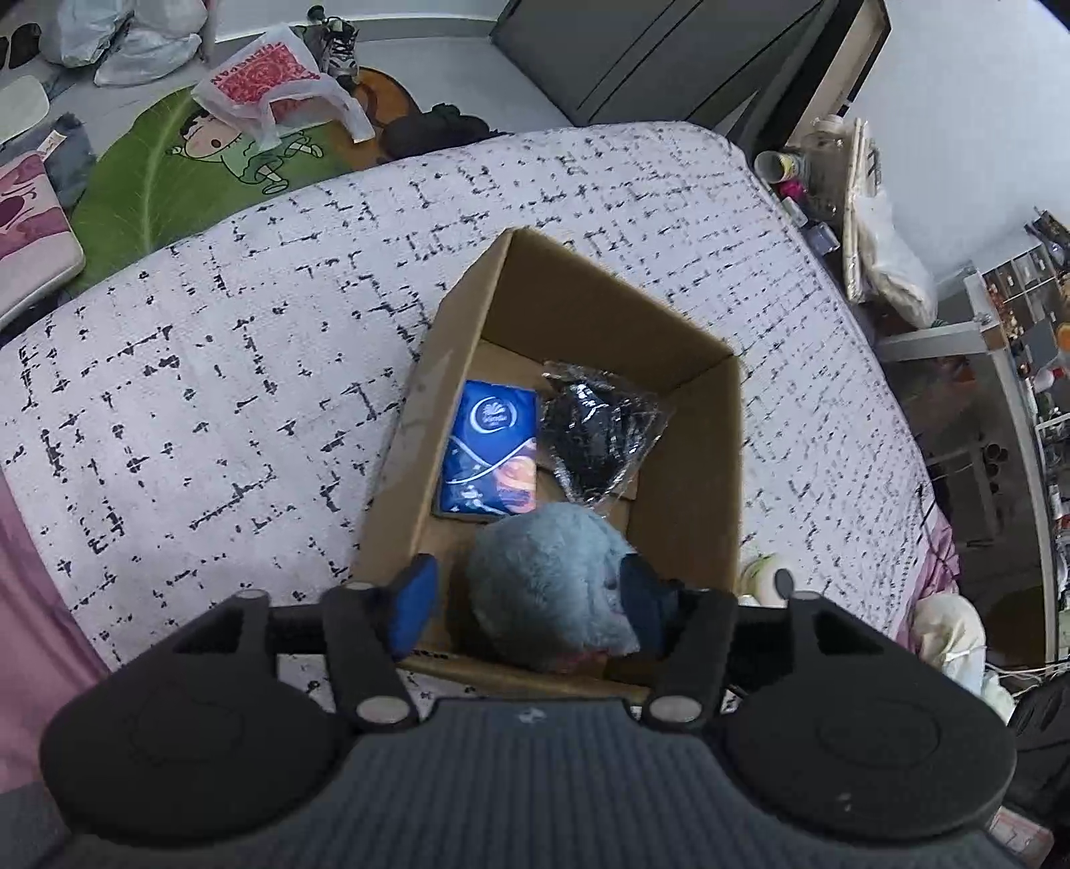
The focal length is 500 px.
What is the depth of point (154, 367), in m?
0.199
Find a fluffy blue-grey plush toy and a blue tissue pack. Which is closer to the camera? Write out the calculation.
Fluffy blue-grey plush toy: at (549, 582), depth ≈ 18.6 cm
Blue tissue pack: at (492, 458), depth ≈ 25.2 cm
Comparison: 18.6 < 25.2
Answer: fluffy blue-grey plush toy
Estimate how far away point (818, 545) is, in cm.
40.1
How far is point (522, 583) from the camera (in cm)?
18.9
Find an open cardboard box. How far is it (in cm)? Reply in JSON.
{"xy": [689, 468], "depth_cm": 27.7}
